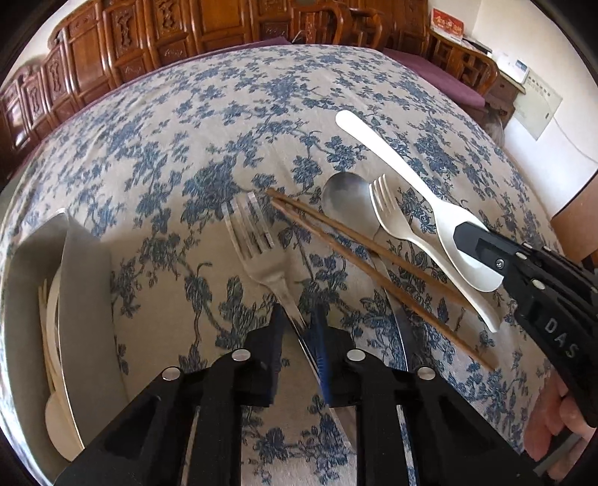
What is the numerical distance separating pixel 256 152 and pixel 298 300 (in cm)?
13.4

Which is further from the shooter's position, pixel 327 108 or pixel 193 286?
pixel 327 108

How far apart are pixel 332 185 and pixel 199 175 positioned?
11.1 cm

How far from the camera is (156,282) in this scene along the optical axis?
0.14 metres

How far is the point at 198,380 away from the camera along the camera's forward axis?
6.7 centimetres

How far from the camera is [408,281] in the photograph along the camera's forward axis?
14.1 centimetres

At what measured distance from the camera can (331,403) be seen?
6.3 cm

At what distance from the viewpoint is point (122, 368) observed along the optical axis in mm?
107

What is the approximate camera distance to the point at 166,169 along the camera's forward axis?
180 millimetres

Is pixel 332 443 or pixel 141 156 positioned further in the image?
pixel 141 156

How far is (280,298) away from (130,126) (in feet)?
1.05

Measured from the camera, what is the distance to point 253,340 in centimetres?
8.8

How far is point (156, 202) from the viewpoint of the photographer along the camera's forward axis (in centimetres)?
16.3

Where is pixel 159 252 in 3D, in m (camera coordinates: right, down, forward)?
(-0.100, -0.001, 0.144)

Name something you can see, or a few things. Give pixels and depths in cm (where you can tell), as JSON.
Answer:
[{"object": "metal fork", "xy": [258, 247], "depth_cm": 14.8}, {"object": "white plastic fork", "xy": [407, 232], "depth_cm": 15.4}, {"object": "metal spoon", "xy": [348, 202], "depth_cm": 15.2}, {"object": "metal tray", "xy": [86, 299]}]

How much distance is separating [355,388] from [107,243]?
206 millimetres

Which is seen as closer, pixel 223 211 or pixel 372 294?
pixel 372 294

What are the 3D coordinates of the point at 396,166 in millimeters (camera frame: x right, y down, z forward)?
(63, -57, 131)
